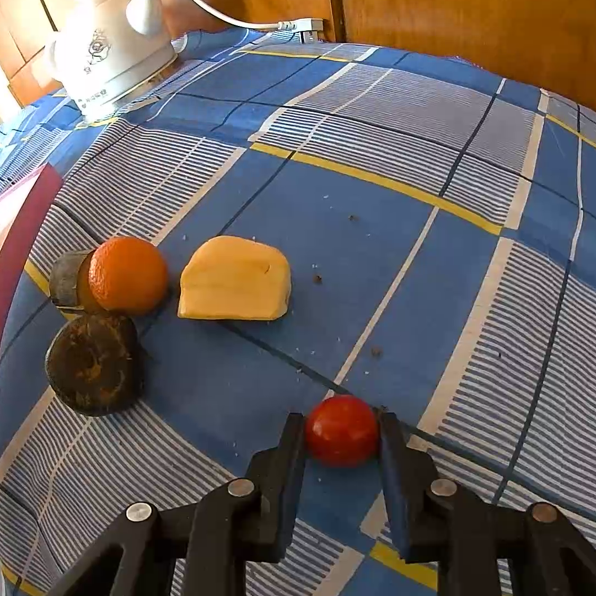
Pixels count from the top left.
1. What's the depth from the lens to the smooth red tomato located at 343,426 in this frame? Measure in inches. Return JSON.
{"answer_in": 4}
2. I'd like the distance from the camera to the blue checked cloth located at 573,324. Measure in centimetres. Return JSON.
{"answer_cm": 13}
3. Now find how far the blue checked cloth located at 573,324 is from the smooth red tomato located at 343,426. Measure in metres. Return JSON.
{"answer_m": 0.12}
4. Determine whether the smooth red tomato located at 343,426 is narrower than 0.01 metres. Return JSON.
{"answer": false}
